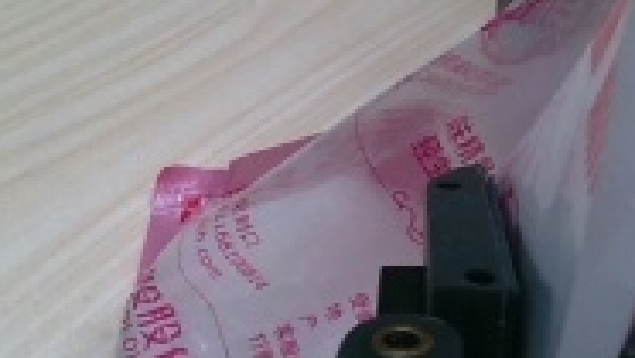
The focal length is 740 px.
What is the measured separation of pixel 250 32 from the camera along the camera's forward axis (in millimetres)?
278

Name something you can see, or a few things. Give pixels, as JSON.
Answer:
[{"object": "packet", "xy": [288, 284]}]

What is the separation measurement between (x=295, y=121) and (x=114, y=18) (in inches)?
2.97

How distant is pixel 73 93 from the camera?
250 millimetres

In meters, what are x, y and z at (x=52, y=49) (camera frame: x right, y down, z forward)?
(-0.084, -0.042, 0.262)

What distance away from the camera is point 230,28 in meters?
0.278

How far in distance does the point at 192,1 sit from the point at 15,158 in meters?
0.090

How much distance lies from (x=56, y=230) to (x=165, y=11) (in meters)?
0.099

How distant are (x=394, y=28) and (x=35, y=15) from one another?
0.124 m

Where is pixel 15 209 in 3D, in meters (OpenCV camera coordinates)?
(-0.081, 0.009, 0.220)

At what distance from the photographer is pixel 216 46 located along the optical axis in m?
0.271

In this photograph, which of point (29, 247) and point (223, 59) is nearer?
point (29, 247)

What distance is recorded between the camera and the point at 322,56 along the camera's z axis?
0.895 ft

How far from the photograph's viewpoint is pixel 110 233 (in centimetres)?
21.7

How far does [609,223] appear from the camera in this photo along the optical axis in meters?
0.062

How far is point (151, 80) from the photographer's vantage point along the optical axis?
0.257m
